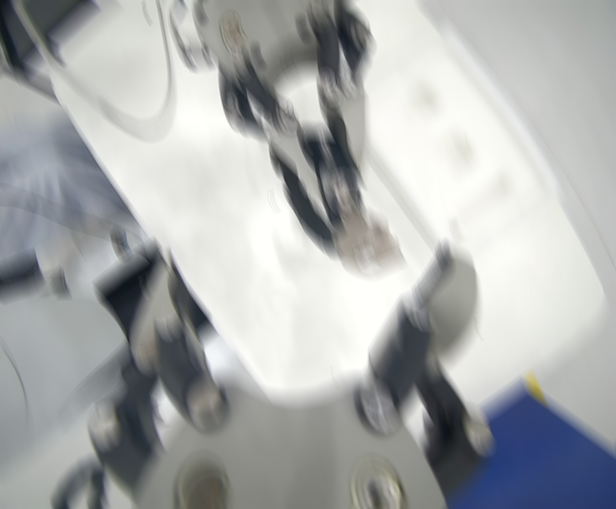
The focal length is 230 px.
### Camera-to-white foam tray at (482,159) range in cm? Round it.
Roughly 34 cm from the viewpoint.

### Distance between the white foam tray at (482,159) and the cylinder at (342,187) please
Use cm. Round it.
Around 34 cm, point to point.

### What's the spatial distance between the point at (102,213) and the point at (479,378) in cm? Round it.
98 cm or so.

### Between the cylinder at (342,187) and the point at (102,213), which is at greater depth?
The point at (102,213) is the farther one.

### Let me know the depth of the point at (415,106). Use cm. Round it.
The camera is 33 cm from the point at (415,106).

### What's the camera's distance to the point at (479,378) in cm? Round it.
I'd estimate 39 cm.

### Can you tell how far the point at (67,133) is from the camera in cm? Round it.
The camera is 53 cm from the point at (67,133).

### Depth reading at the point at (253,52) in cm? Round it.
12 cm, roughly.

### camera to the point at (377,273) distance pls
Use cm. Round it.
Looks like 39 cm.

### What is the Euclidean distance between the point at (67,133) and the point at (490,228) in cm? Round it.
That's roughly 93 cm.

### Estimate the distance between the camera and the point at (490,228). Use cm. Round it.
Around 34 cm.

